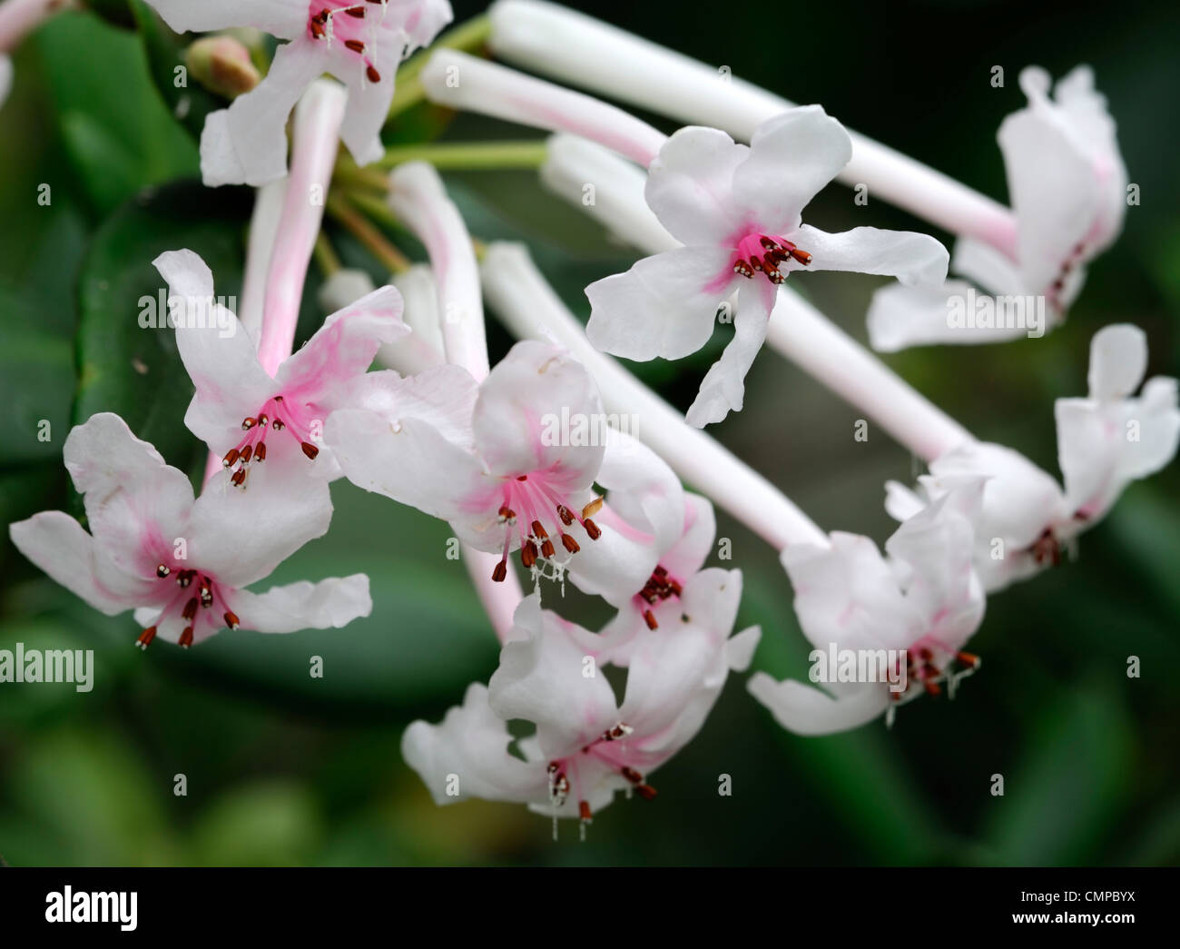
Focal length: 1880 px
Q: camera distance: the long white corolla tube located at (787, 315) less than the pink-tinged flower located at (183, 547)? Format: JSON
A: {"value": false}
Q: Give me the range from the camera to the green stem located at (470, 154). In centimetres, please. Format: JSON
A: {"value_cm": 30.2}
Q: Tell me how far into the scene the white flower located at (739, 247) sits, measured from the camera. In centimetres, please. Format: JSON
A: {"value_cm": 23.3}
